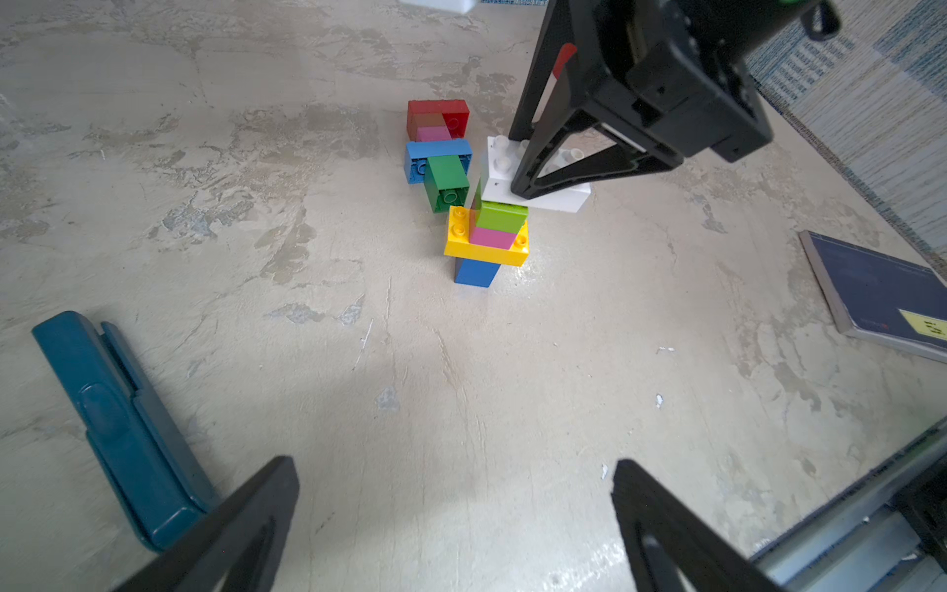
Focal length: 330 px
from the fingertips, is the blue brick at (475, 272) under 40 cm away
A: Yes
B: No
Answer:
A: Yes
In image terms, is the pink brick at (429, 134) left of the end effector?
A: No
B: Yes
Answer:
B: Yes
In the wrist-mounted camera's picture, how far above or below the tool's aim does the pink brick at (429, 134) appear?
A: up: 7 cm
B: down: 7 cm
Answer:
A: up: 7 cm
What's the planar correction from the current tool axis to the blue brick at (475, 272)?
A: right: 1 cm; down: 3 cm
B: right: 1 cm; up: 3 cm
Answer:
A: right: 1 cm; down: 3 cm
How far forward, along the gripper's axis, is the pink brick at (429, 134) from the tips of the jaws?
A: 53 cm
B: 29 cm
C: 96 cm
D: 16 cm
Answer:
B: 29 cm
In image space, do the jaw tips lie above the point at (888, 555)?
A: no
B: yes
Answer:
B: yes
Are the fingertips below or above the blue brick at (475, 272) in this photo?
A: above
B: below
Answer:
B: below
